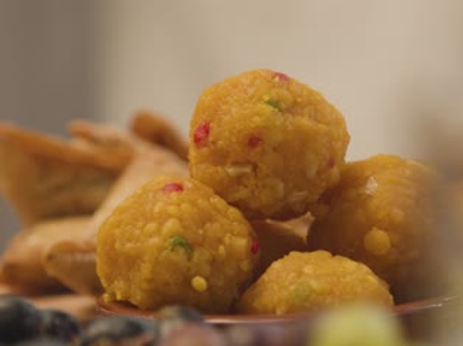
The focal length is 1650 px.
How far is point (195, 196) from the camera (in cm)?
45.6
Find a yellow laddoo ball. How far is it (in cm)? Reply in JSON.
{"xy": [176, 248], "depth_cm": 44.9}
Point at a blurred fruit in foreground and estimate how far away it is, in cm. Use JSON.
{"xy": [117, 340], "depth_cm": 37.2}
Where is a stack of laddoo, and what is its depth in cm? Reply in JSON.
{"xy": [270, 214], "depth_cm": 47.2}
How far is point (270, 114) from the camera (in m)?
0.455
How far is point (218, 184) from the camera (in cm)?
46.5
